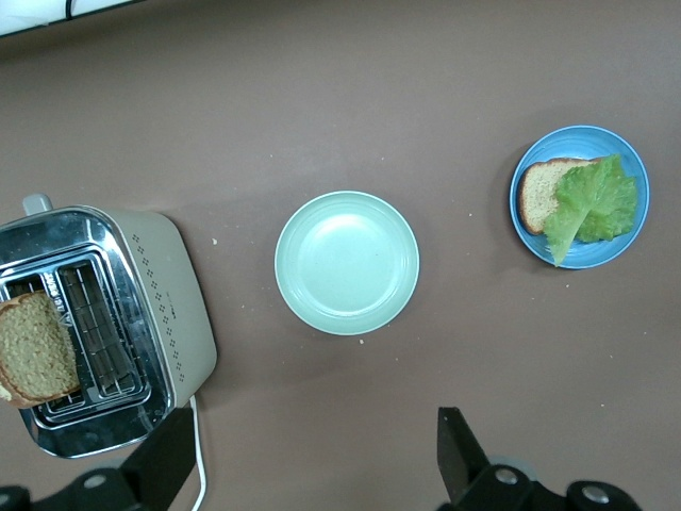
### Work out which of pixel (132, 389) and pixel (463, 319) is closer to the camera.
The nearer one is pixel (132, 389).

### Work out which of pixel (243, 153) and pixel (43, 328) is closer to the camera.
The nearer one is pixel (43, 328).

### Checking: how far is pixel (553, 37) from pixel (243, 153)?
Roughly 18.4 inches in a straight line.

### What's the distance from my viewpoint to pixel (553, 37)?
Somewhere near 22.7 inches.

